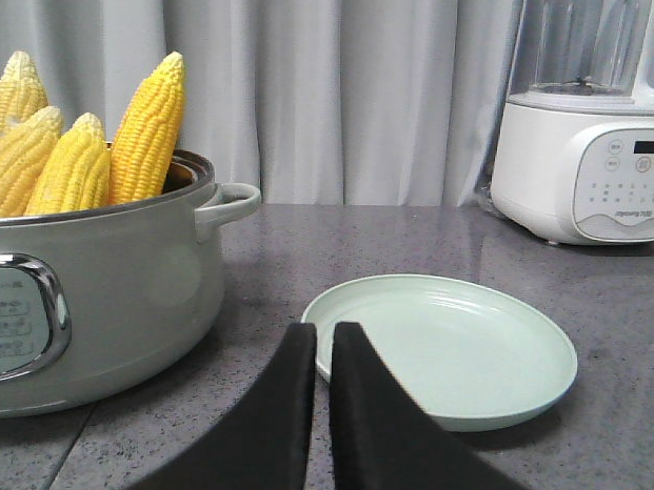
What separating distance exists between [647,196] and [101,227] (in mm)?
579

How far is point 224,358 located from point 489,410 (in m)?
0.192

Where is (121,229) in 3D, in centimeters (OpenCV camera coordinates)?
(-11.8, -0.9, 30.3)

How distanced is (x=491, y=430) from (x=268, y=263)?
31.3 centimetres

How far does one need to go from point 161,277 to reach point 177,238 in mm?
26

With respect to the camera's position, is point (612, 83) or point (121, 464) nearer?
point (121, 464)

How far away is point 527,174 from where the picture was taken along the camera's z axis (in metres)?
0.660

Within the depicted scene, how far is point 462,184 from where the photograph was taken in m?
0.815

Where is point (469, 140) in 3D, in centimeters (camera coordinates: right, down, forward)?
(21.5, -15.9, 79.3)

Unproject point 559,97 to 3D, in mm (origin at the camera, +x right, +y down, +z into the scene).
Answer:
(277, -177, 625)

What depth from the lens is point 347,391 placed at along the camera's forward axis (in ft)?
0.290

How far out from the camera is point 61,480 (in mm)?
287

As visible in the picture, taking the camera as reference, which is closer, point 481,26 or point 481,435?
point 481,435

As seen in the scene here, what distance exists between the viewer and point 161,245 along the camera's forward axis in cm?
32.5

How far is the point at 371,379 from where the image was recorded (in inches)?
3.60

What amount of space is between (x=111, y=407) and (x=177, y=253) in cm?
10.8

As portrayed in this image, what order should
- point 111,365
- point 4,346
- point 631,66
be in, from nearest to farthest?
1. point 4,346
2. point 111,365
3. point 631,66

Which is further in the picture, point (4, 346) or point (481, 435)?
point (481, 435)

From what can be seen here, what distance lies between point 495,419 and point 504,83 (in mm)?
574

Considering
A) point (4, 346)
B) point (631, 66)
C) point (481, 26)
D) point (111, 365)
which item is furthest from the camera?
point (481, 26)

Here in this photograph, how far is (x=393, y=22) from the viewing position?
731 mm

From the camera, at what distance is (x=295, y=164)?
0.799m

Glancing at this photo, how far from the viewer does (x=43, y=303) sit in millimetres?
282
